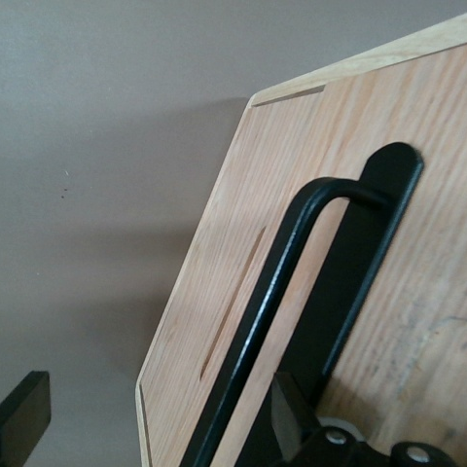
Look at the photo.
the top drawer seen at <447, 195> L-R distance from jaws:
3.8 inches right
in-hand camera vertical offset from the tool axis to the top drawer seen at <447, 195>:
2.9 inches up
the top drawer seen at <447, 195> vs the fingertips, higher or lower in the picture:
higher
